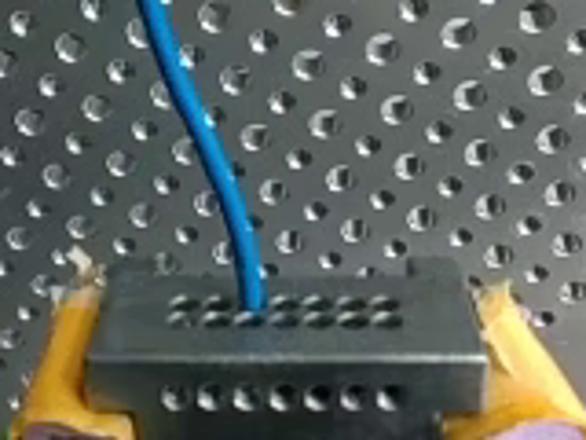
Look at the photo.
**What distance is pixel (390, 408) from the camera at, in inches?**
4.5 inches

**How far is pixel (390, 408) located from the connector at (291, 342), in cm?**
1.2 centimeters

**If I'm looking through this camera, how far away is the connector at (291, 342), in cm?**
11.4 centimeters

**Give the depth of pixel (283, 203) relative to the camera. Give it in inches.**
12.8 inches

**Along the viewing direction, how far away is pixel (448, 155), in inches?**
12.3 inches

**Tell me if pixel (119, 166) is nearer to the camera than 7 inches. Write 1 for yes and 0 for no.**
0

